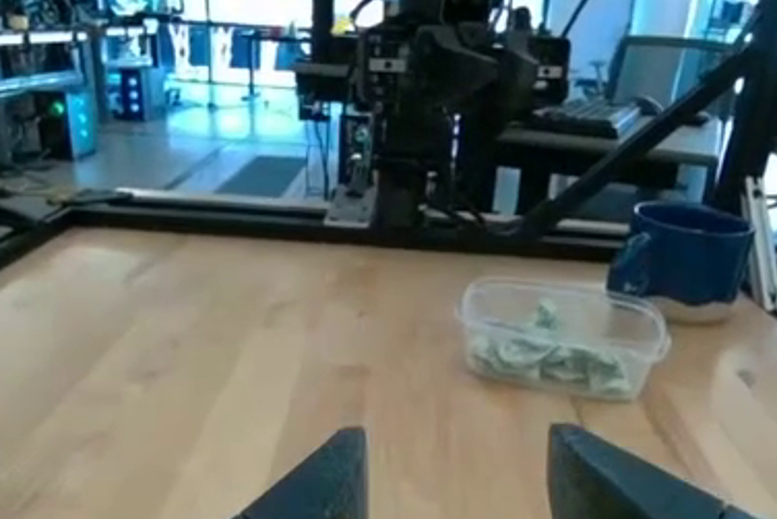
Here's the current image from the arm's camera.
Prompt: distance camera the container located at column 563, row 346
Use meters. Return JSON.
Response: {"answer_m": 0.458}

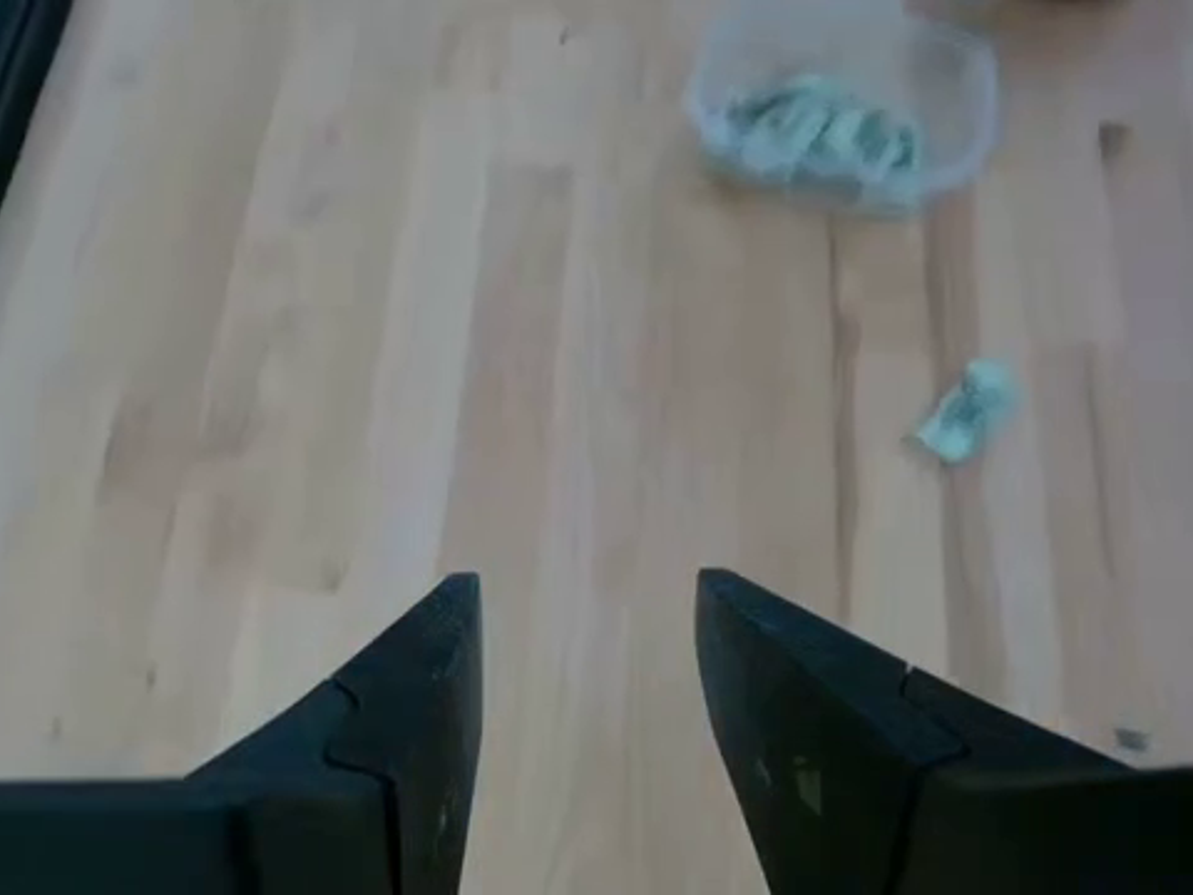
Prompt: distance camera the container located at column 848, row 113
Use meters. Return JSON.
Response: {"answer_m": 0.419}

